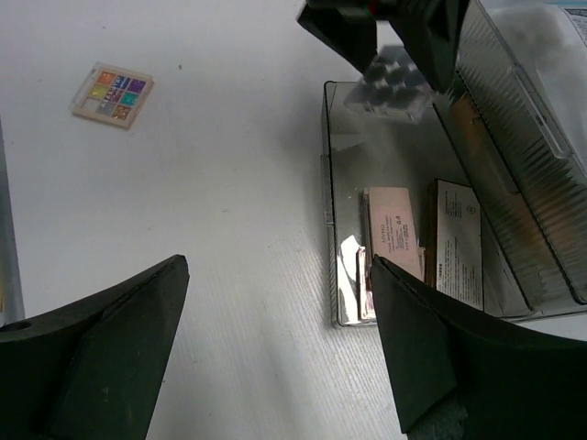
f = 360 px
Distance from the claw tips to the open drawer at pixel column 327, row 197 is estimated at 9 inches.
